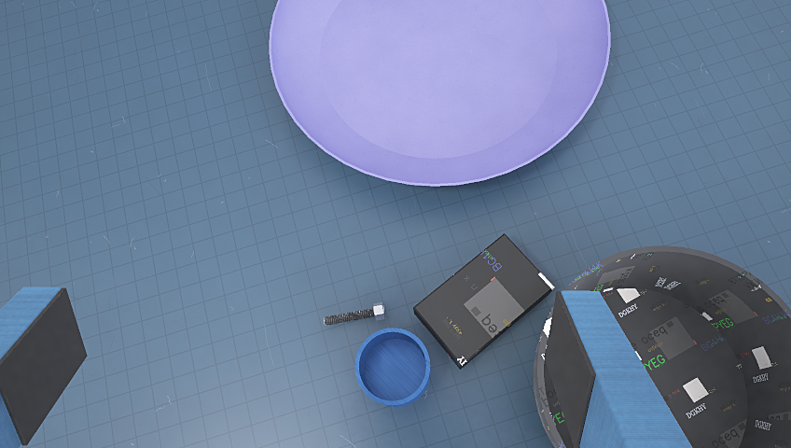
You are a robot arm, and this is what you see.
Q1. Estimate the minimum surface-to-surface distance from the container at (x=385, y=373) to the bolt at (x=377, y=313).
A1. about 0.01 m

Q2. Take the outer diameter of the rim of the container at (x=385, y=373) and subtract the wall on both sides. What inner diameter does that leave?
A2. about 0.03 m

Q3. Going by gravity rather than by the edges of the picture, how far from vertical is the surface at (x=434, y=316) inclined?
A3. about 90 deg

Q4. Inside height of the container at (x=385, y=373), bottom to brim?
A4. about 0.02 m

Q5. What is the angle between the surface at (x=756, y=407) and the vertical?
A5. about 9 deg

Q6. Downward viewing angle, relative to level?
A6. about 71 deg

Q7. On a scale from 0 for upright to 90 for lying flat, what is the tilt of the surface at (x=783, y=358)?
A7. about 6 deg

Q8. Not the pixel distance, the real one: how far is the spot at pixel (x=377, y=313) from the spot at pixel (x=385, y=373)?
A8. about 0.03 m

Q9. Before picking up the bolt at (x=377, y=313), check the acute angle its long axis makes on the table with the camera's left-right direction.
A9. about 10 deg

